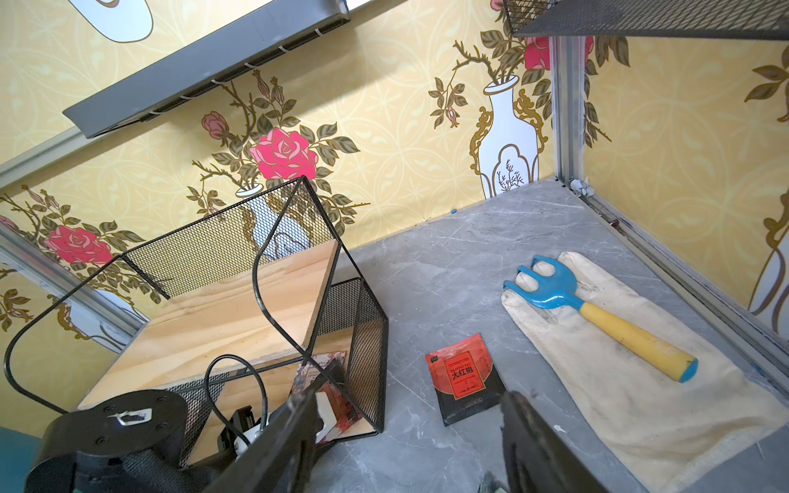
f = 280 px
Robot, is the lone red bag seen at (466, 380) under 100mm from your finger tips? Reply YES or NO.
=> NO
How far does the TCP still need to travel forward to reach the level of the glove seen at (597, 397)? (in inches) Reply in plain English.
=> Ignoring sideways offset, the glove seen at (597, 397) is ahead of the fingertips along the gripper's pointing direction by 5.0in.
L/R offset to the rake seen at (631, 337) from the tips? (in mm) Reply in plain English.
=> In the left-right direction, the rake seen at (631, 337) is displaced from the claw by 235mm to the right.
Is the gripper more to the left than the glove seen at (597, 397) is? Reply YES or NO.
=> YES
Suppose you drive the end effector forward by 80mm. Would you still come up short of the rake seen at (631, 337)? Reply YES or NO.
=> YES
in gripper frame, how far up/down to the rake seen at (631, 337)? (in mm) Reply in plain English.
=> The up/down offset of the rake seen at (631, 337) from the tool axis, in gripper coordinates, is 118mm down.
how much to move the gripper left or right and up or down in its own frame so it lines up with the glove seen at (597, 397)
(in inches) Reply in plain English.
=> To center the glove seen at (597, 397) on the tool axis, the gripper moves 7.7in to the right and 6.4in down.
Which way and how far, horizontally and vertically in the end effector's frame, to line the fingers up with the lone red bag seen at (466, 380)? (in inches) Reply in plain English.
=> The alignment correction needed for the lone red bag seen at (466, 380) in the gripper's own frame is 2.9in to the right and 7.7in down.
